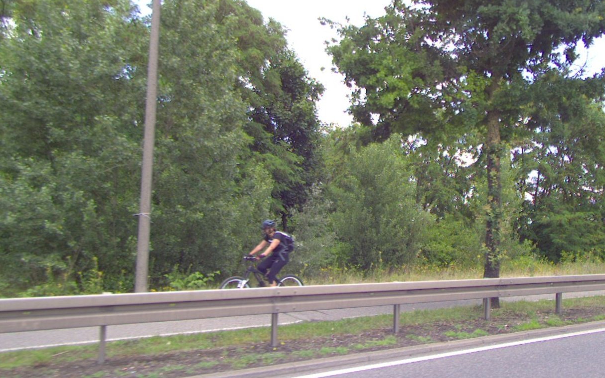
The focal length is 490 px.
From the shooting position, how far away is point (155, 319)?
17.2ft

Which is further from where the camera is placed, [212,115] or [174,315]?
[212,115]

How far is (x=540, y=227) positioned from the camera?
27.0m

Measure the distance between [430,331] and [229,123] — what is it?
769 centimetres

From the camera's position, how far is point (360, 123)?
38.8 ft

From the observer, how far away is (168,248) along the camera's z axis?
12.4 meters

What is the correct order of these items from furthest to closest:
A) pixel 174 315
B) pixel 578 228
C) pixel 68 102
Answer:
pixel 578 228 > pixel 68 102 > pixel 174 315

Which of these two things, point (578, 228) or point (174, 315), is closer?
point (174, 315)

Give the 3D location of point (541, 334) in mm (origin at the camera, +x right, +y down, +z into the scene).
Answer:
(3595, 2100, 6995)

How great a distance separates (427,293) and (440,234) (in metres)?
15.6

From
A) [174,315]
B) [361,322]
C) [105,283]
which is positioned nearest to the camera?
[174,315]

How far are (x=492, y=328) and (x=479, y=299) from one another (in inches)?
80.8

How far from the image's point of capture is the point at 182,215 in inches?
475

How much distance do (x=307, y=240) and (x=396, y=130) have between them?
9.86ft

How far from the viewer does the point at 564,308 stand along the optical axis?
9.06 metres

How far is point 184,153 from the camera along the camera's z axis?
11939 mm

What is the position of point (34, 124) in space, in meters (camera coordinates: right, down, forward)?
(-6.18, -1.41, 12.04)

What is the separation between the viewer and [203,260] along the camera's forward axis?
1299 centimetres

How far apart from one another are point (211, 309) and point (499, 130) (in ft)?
23.0

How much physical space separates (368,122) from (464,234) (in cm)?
1364

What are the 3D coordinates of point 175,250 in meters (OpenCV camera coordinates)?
(-3.14, 1.49, 12.38)

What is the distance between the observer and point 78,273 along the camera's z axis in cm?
1166

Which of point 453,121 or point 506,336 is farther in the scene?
point 453,121
